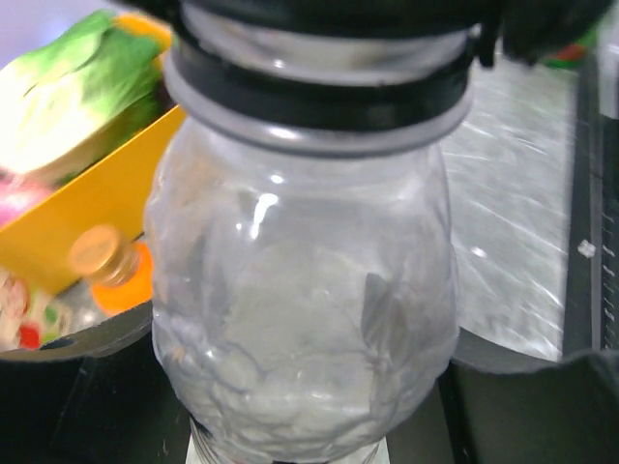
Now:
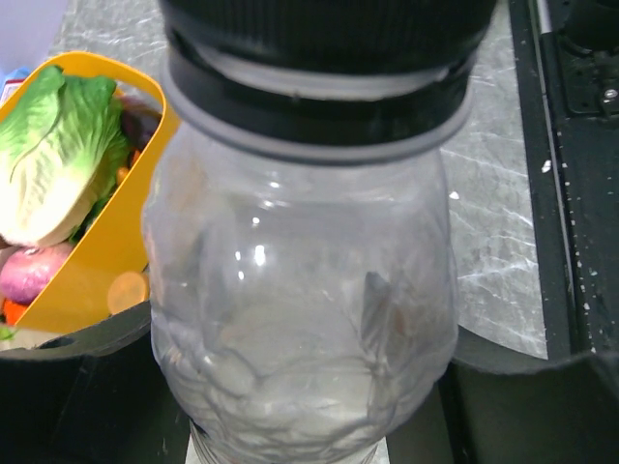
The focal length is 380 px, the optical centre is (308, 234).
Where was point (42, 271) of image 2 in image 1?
[20, 201]
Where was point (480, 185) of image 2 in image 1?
[508, 247]
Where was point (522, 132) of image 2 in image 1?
[565, 206]
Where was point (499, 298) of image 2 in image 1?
hidden
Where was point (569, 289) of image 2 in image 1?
hidden
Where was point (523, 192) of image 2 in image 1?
[555, 267]
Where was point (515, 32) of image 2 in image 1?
[574, 110]
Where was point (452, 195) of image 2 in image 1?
[475, 251]
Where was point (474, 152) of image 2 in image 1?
[509, 213]
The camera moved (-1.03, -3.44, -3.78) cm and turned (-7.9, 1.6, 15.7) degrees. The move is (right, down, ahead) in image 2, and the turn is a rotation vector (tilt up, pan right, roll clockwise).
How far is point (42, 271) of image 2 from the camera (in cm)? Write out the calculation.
Same point in image 1: (20, 201)
Lens distortion: small
Corrected for the turn = (20, 201) rotated by (7.9, -1.6, -15.7) degrees = (-4, 231)
Shift in x = -4 - 42 = -46 px
Pixels from centre = -4 - 308 = -312 px
Depth = (focal length * move right - pixels from centre * move ahead) / shift = (380 * (-1.03) - (-312) * (-3.78)) / (-46) = (-391.4 - 1179.36) / (-46) = -1570.76 / (-46) = 34.1 cm
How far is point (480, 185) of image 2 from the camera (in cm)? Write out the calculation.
Same point in image 1: (508, 247)
Lens distortion: small
Corrected for the turn = (508, 247) rotated by (7.9, -1.6, -15.7) degrees = (486, 142)
Shift in y = 142 - 185 = -43 px
Pixels from centre = 142 - 234 = -92 px
Depth = (focal length * move down - pixels from centre * move ahead) / shift = (380 * (-3.44) - (-92) * (-3.78)) / (-43) = (-1307.2 - 347.76) / (-43) = -1654.96 / (-43) = 38.5 cm
